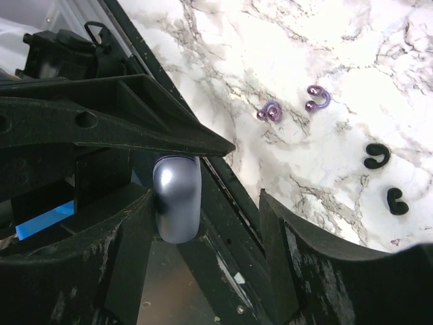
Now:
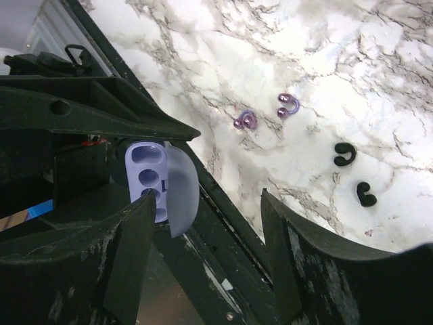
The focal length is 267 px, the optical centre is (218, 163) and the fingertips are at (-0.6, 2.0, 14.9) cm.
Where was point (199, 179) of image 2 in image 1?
[216, 169]
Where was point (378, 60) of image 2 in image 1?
[427, 53]
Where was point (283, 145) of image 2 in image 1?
[308, 141]
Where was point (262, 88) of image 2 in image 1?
[291, 78]
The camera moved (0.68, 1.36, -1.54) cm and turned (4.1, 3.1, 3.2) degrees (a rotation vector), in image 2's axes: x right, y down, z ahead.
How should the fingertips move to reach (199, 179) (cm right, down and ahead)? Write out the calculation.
Same point in image 1: (216, 169)
Lens distortion: small
With the camera's turn undone = (216, 169) rotated by (-4.1, -3.1, -3.2) degrees = (202, 189)
Parallax in y = 189 - 179 = 10 px
Pixels from centre = 189 - 163 = 26 px
Depth = (focal length * move down - pixels from centre * move ahead) / parallax = (267 * 1.36 - 26 * (-1.54)) / 10 = (363.12 - (-40.04)) / 10 = 403.16 / 10 = 40.3 cm
Right of the camera = (x - centre x) * depth / focal length = (199 - 218) * 40.3 / 267 = -2.9 cm
Down from the camera = (y - centre y) * depth / focal length = (179 - 163) * 40.3 / 267 = 2.4 cm
From the fingertips = (right, down, depth) - fingertips = (-2.9, 2.4, 40.3) - (-0.6, 2.0, 14.9) = (-2.3, 0.4, 25.4) cm
Between the fingers? no
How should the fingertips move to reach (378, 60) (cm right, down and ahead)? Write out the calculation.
Same point in image 1: (427, 53)
Lens distortion: small
With the camera's turn undone = (427, 53) rotated by (-4.1, -3.1, -3.2) degrees = (394, 68)
Parallax in x = 394 - 378 = 16 px
Pixels from centre = 394 - 218 = 176 px
Depth = (focal length * move right - pixels from centre * move ahead) / parallax = (267 * 0.68 - 176 * (-1.54)) / 16 = (181.56 - (-271.04)) / 16 = 452.6 / 16 = 28.3 cm
Right of the camera ~ 17.3 cm
Down from the camera ~ -11.1 cm
From the fingertips = (right, down, depth) - fingertips = (17.3, -11.1, 28.3) - (-0.6, 2.0, 14.9) = (17.9, -13.1, 13.4) cm
Between the fingers? no
